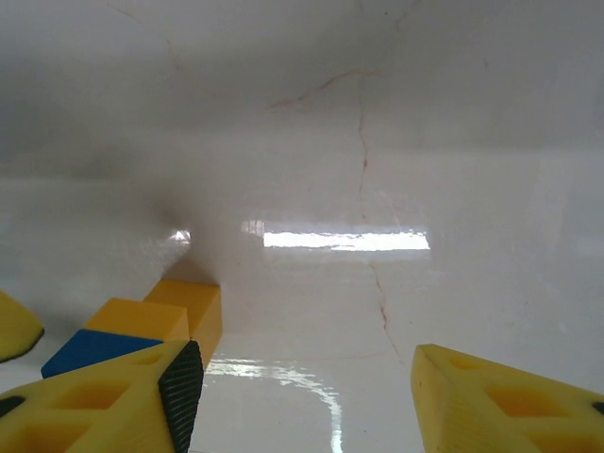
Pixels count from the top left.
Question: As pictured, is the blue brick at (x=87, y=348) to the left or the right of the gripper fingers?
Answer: left

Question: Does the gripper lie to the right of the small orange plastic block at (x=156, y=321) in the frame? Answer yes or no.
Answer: Yes.

